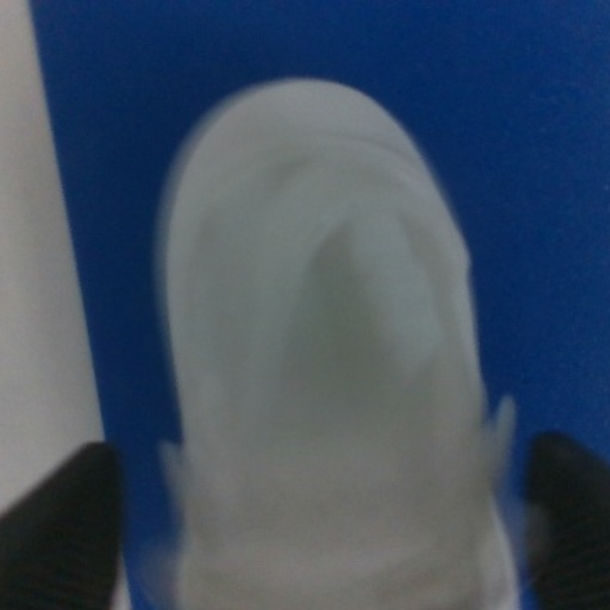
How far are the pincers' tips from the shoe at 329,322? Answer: About 3.2 centimeters straight-line.
